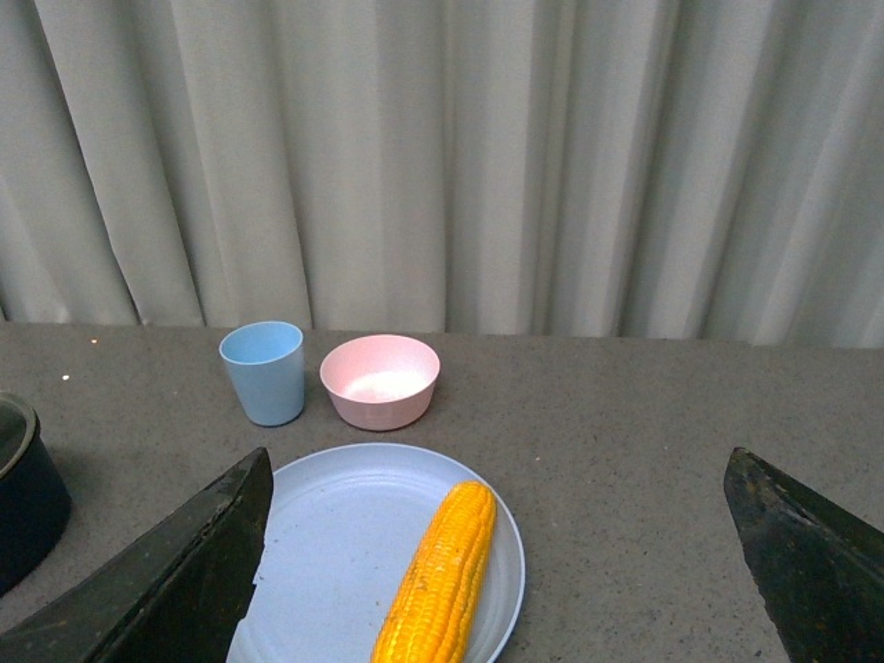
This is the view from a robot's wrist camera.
Prompt: The corn sits on which side of the fingers, left or right?
1: left
2: right
Response: 1

Prompt: Gripper vs the corn in the camera picture: move up or move down to point straight at it?
1: up
2: down
Response: 2

Prompt: What advance is still needed to bring the fingertips level with the corn?
1: 260 mm
2: 146 mm
3: 46 mm
4: 82 mm
Response: 2

